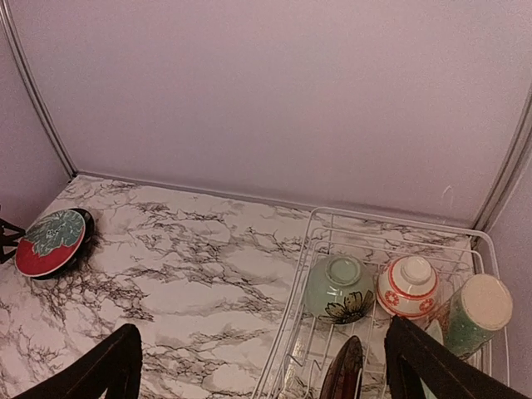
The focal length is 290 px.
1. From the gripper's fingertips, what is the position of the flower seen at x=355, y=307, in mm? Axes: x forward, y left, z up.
279, -136, -104
